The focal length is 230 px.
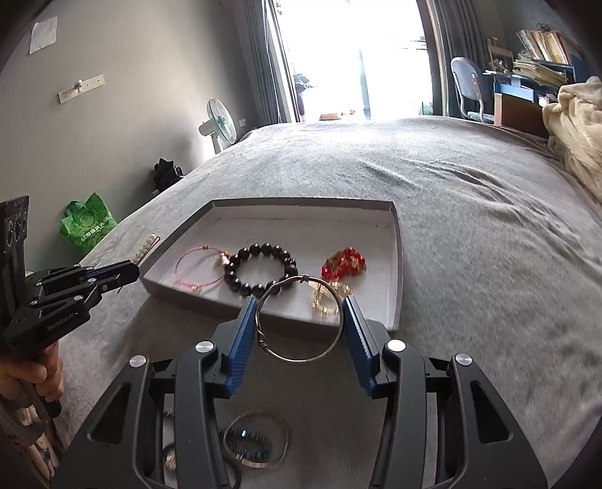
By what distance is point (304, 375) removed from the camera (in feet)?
0.54

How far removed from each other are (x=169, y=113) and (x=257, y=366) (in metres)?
1.90

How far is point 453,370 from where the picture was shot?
59mm

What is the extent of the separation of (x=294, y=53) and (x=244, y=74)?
757 millimetres

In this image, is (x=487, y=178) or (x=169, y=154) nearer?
(x=487, y=178)

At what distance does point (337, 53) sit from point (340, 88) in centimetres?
46.8

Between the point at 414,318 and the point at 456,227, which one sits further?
the point at 456,227

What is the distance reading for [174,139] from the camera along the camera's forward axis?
148.2 centimetres

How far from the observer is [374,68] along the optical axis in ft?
6.19

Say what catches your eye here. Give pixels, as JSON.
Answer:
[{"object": "wire bangle", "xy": [301, 320]}]

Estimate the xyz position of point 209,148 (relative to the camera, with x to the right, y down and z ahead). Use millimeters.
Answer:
(-792, -880, 1831)

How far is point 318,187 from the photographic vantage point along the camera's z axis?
1.393 feet

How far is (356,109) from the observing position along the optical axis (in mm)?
2371

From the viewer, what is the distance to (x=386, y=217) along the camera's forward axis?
0.29 m

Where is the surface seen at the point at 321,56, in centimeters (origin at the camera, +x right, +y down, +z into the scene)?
(28.5, -230.3, 210.0)

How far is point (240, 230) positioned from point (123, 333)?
0.747 ft

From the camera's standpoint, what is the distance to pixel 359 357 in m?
0.08

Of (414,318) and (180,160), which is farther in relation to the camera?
(180,160)
